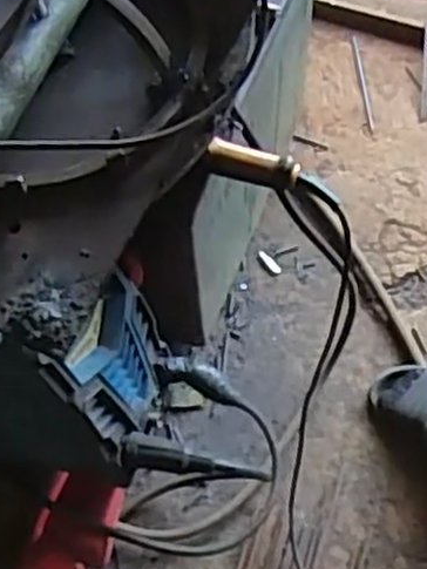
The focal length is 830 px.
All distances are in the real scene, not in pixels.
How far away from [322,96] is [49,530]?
36.42 inches

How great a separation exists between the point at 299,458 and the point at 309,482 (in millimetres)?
36

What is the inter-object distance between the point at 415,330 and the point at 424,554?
1.056 ft

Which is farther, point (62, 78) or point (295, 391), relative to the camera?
point (295, 391)

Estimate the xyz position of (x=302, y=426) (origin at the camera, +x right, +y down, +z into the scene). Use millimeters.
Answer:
(130, 207, 1277)

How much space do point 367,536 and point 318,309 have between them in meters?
0.342

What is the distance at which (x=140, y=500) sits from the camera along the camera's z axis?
1.235 metres

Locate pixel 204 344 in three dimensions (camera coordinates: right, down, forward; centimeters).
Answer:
(-1.4, 9.1, 131.0)

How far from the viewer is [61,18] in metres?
0.509

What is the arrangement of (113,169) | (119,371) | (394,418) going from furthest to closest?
(394,418)
(119,371)
(113,169)

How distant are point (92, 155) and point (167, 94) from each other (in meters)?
0.062

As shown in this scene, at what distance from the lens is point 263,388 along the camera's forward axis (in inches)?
51.53

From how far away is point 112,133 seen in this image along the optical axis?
51.2 centimetres

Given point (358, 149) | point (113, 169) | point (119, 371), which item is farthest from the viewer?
point (358, 149)

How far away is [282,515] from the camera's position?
4.026 ft

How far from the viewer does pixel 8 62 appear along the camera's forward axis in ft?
1.608

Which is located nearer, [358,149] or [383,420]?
[383,420]

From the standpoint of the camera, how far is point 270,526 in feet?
4.015

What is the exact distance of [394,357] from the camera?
1.317 m

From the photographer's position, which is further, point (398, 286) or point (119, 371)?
point (398, 286)

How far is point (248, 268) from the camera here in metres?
1.391

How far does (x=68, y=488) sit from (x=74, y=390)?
17.2cm

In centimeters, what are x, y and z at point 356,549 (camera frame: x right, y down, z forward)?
(19.7, 36.4, 122.4)
